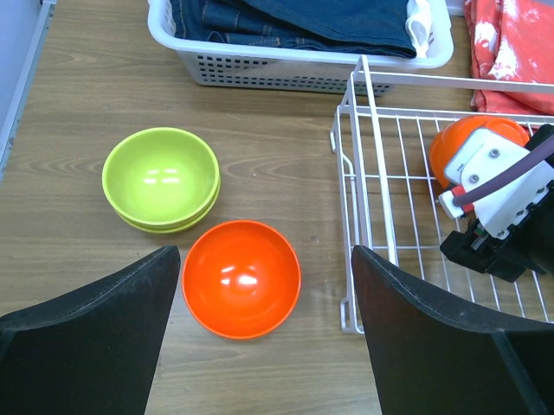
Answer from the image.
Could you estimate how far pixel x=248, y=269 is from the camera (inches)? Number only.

13.9

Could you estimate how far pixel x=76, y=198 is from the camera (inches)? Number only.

15.1

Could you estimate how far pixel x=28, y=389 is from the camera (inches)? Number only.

2.5

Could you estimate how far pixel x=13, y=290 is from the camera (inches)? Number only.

13.5

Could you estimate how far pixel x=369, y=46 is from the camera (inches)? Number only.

14.5

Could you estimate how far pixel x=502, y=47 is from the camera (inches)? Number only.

18.4

